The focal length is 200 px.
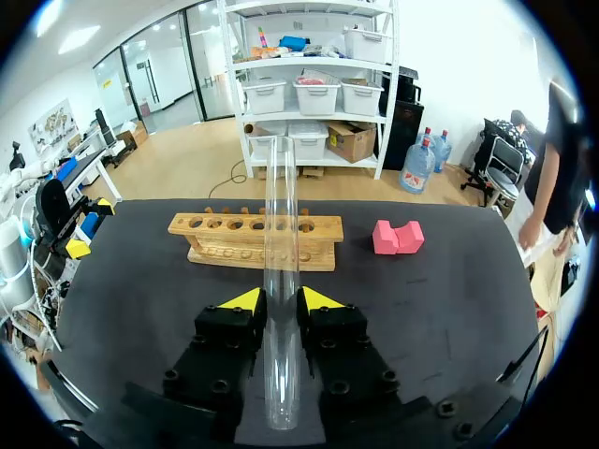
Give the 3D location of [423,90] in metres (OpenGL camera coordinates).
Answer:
(1.327, 1.240, -1.274)

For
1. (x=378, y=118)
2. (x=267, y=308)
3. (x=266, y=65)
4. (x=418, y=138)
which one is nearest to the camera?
(x=267, y=308)

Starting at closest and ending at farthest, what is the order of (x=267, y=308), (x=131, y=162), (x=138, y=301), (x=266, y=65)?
(x=267, y=308), (x=138, y=301), (x=266, y=65), (x=131, y=162)

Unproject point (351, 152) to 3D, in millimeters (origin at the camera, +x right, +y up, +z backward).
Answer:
(506, 517, -1442)

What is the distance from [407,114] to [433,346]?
1.709 metres

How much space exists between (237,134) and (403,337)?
274.5 centimetres

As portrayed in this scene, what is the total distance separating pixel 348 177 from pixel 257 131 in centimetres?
86.6

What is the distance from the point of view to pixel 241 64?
3.280 feet

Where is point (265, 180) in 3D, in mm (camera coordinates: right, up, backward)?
(-191, 329, -1709)

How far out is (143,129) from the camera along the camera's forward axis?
9.503 ft

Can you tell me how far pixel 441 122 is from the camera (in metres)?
1.456

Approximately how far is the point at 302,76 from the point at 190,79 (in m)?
2.633

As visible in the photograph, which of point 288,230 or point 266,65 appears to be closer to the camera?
point 288,230

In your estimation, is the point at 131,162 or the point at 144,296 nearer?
the point at 144,296

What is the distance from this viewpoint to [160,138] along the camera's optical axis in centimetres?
282.6

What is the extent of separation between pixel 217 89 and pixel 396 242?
3.535 metres

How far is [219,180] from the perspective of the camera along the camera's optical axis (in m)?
1.784

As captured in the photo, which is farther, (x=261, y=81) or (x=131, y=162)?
(x=131, y=162)

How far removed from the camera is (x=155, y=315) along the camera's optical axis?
23.8cm

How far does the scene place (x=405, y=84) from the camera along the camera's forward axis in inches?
47.40

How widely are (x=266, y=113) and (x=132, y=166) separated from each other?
8.099 ft

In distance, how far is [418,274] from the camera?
266 mm

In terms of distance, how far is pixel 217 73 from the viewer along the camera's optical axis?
245.4cm
